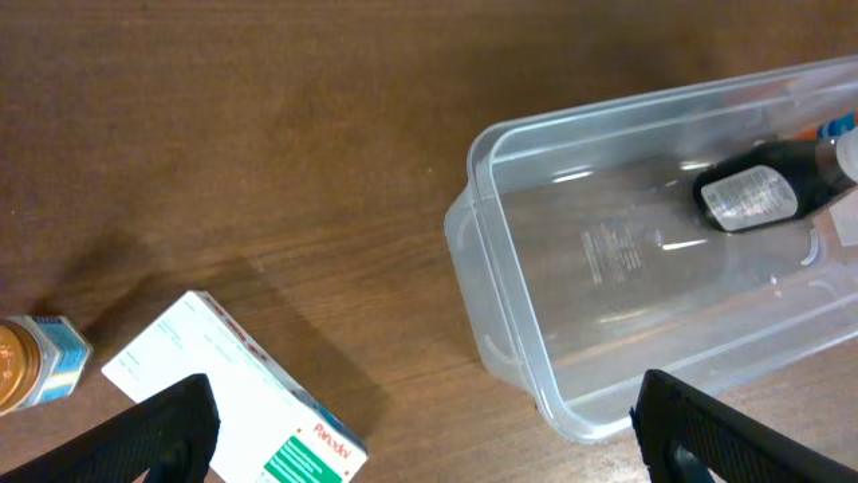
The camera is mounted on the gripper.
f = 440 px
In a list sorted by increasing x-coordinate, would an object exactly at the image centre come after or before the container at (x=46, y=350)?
After

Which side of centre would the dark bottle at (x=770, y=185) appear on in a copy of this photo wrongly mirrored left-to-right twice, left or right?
Right

